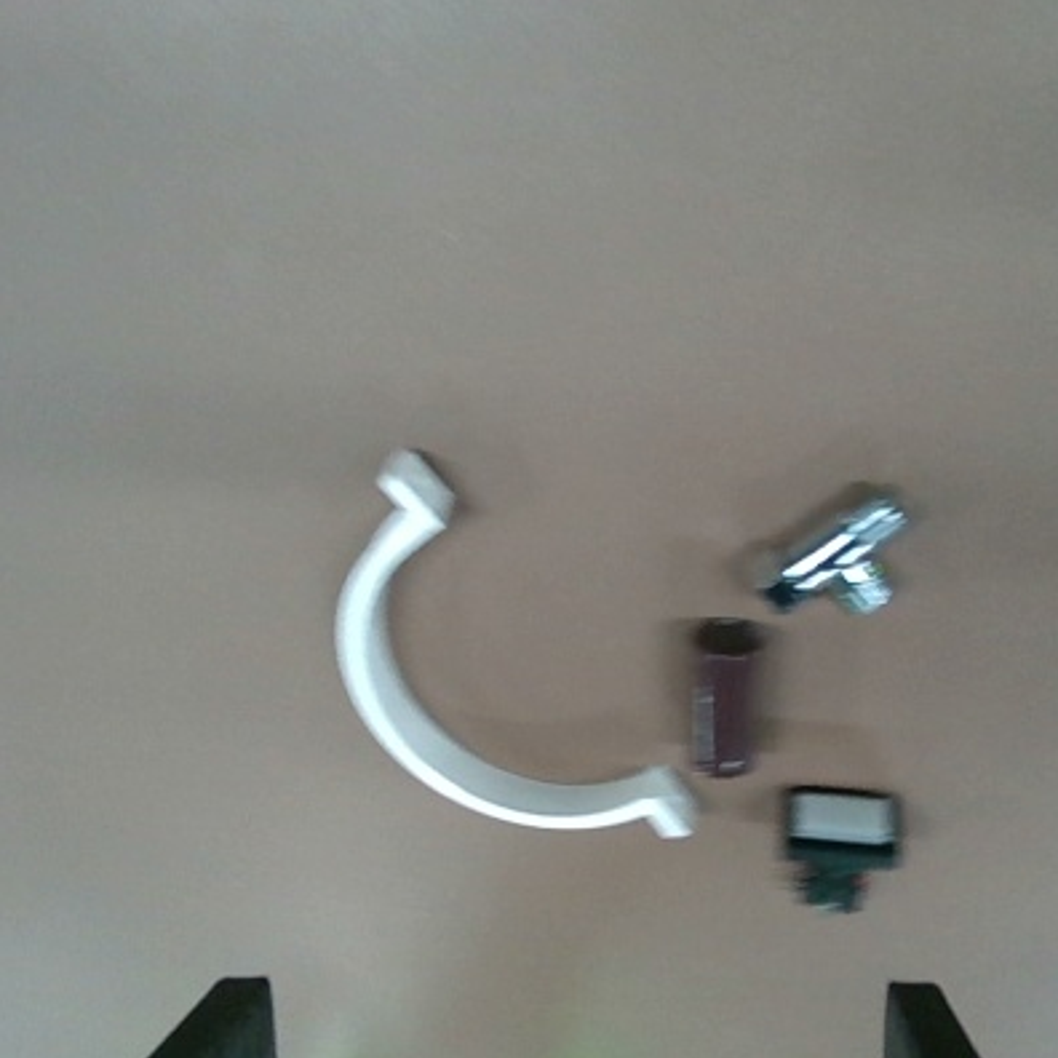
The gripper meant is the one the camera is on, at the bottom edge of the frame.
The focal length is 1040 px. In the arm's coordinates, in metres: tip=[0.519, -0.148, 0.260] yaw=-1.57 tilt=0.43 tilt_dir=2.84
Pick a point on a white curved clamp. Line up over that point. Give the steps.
White curved clamp: pixel (514, 797)
Where the gripper would land: (706, 481)
Error right in the image: about -0.086 m
Error up in the image: about -0.149 m
Image right, in the arm's axes = (cos(yaw), sin(yaw)) = (cos(-1.57), sin(-1.57)) = (0.001, -1.000)
Image up, in the arm's axes = (-sin(yaw), cos(yaw)) = (1.000, 0.001)
Move = error right * image right + error up * image up = -0.086 * (0.001, -1.000) + (-0.149) * (1.000, 0.001) = (-0.149, 0.086) m
Goal = tip + move = (0.519, -0.148) + (-0.149, 0.086) = (0.370, -0.062) m
Distance to move = sqrt((-0.149)^2 + 0.086^2) = 0.172 m
Lined up already (within 0.02 m)? 0.172 >= 0.02, so no
